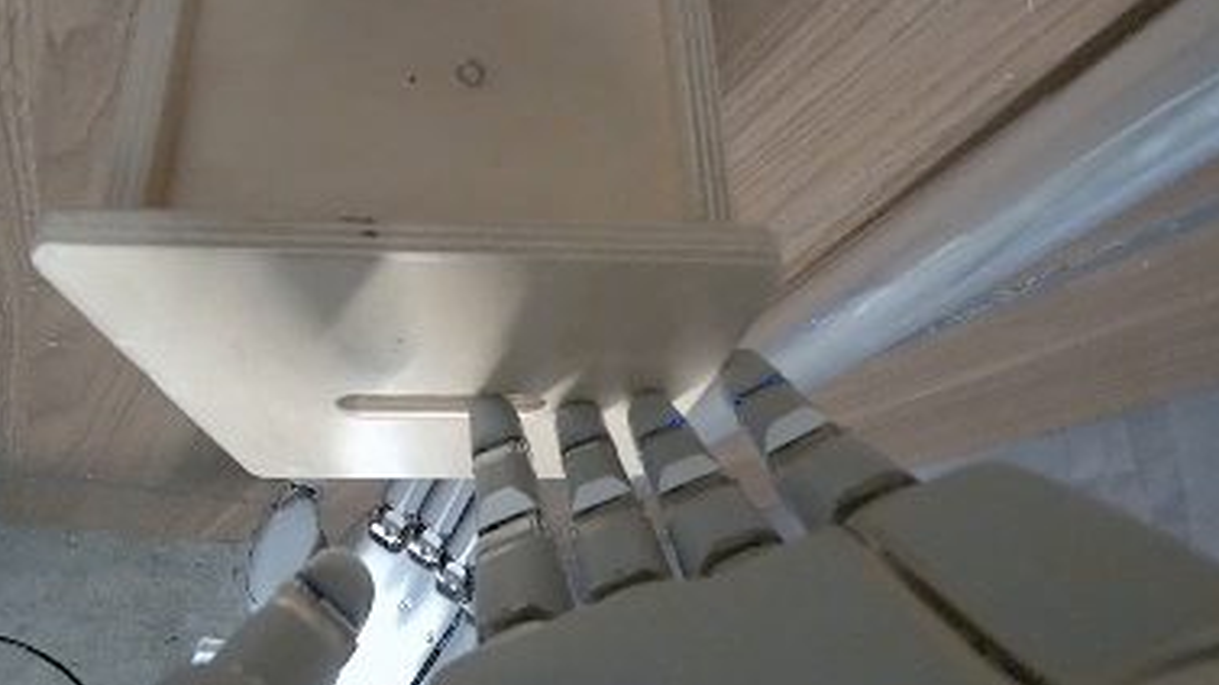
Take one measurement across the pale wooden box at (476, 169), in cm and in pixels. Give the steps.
Actual span ≈ 11.9 cm
Opposite edges: (113, 149), (727, 183)
Span in the image = sqrt((727 - 113)^2 + (183 - 149)^2) = 615 px
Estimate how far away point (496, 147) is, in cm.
15.6
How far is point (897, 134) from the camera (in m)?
0.274
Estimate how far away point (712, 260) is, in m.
0.119
